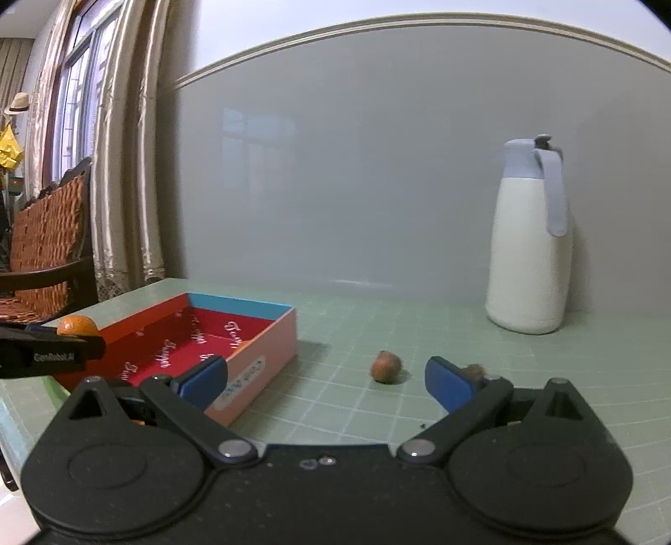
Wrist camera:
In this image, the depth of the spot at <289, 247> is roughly 62.5 centimetres.
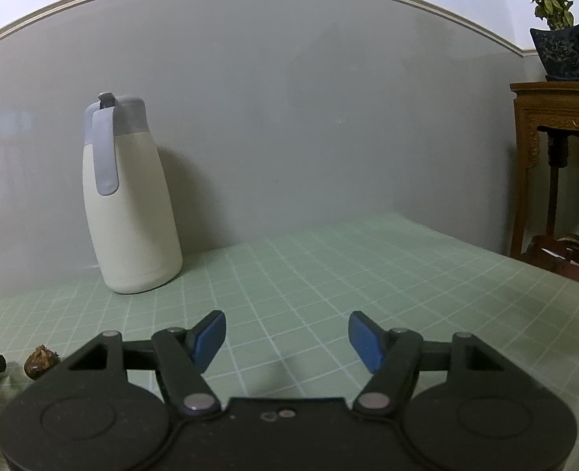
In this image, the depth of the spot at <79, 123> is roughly 38.5 centimetres.
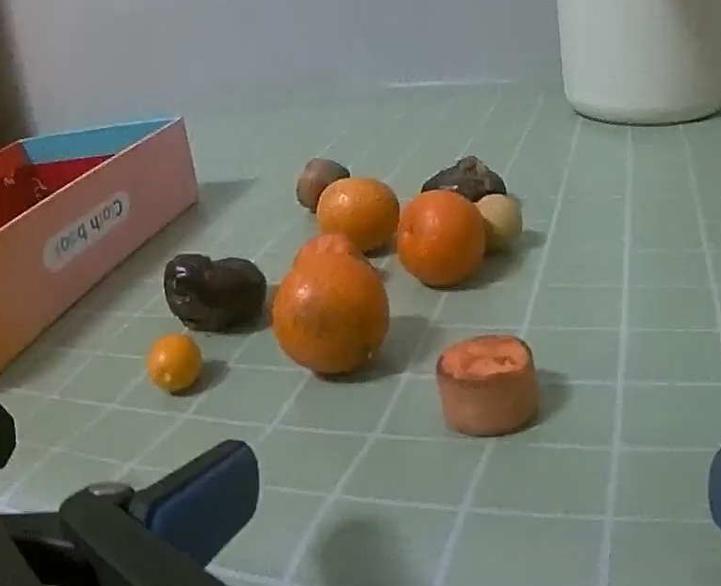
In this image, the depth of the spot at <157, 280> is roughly 35.8 centimetres.
